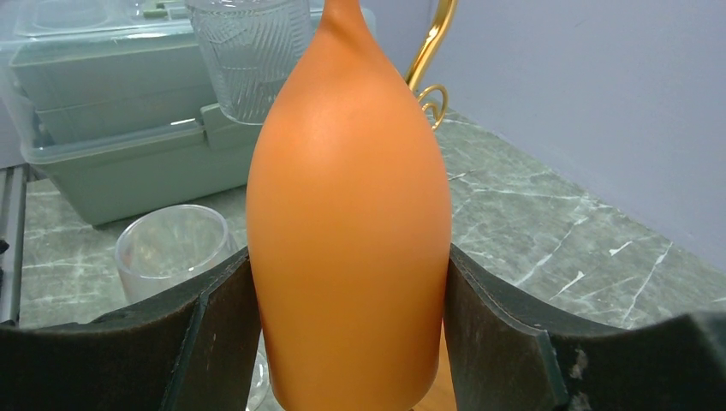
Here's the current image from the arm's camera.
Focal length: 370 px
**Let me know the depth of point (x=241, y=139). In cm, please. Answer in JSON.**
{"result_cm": 46.2}

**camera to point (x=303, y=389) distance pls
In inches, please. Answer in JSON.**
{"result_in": 4.3}

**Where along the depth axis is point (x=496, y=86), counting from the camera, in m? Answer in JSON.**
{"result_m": 0.665}

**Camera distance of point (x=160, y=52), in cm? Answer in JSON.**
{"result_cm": 38.2}

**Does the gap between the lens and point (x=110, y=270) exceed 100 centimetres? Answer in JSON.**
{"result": false}

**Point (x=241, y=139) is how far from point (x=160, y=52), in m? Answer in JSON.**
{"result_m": 0.125}

